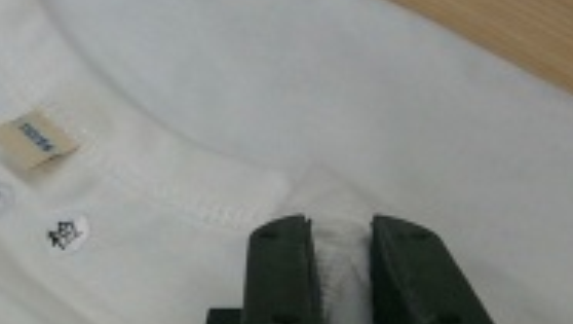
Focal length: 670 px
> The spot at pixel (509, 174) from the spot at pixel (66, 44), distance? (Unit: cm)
Roughly 10.0 centimetres.
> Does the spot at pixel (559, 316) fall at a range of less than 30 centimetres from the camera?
Yep.
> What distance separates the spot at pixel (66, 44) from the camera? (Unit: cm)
Roughly 15.3 centimetres.
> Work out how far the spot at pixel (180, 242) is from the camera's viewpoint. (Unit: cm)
Roughly 11.8 centimetres.
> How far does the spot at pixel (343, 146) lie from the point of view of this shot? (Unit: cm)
Roughly 13.8 centimetres.
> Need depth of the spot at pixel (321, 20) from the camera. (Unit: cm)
Roughly 15.9 centimetres.
